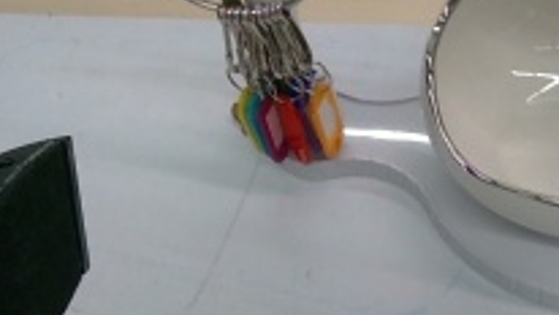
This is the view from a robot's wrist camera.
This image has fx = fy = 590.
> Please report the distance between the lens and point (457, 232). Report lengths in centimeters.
28.3 centimeters
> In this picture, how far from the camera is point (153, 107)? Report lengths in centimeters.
42.3 centimeters
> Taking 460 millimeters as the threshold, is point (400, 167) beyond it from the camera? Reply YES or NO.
NO
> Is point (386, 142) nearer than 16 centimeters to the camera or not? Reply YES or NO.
NO
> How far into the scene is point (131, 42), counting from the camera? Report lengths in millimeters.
479 millimeters
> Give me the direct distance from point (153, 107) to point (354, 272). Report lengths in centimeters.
20.0 centimeters
